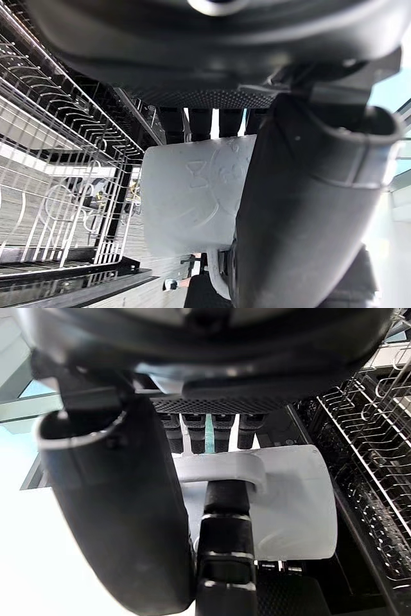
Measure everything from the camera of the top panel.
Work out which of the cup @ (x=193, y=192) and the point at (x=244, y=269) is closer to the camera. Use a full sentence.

In this photo, of the cup @ (x=193, y=192) and the point at (x=244, y=269), the one closer to the camera is the point at (x=244, y=269).

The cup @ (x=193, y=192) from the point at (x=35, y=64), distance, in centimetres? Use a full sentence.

Taking depth into account, the cup @ (x=193, y=192) and the point at (x=35, y=64) are 40.0 centimetres apart.

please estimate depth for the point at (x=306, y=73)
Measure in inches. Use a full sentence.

The point at (x=306, y=73) sits 1.7 inches from the camera.

